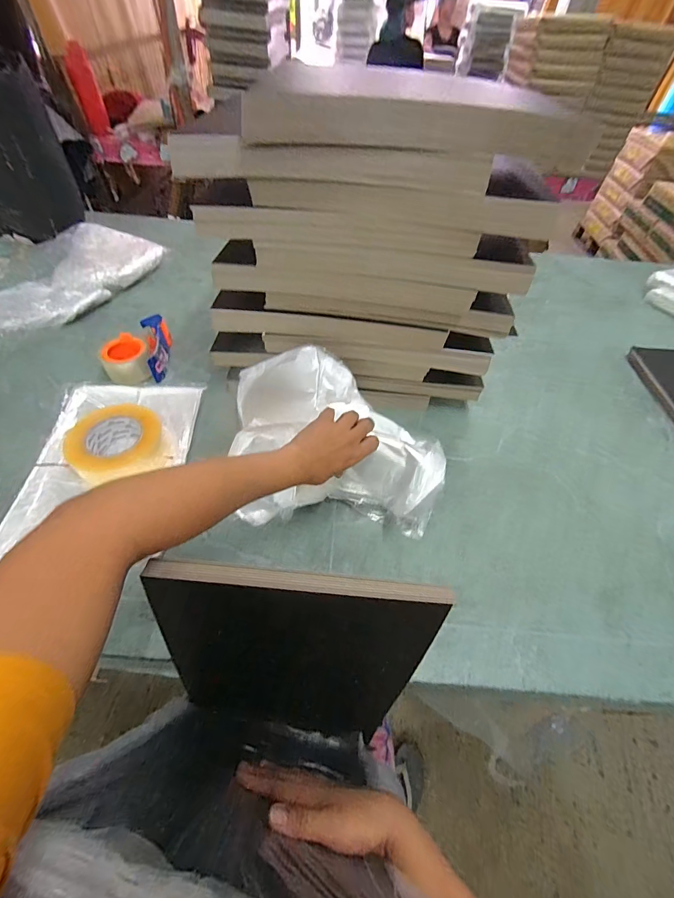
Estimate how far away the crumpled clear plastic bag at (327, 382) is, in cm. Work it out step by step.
Opposite edges: (228, 454), (444, 454)
Actual span ≈ 33.2 cm
Apparent span = 444 - 228 = 216 px
Focal length ≈ 360 px
Depth = focal length * actual span / apparent span = 360 * 33.2 / 216 = 55.3 cm
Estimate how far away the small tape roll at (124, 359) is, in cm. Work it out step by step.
Opposite edges: (125, 332), (125, 385)
Actual span ≈ 10.1 cm
Apparent span = 385 - 332 = 53 px
Depth = focal length * actual span / apparent span = 360 * 10.1 / 53 = 68.6 cm
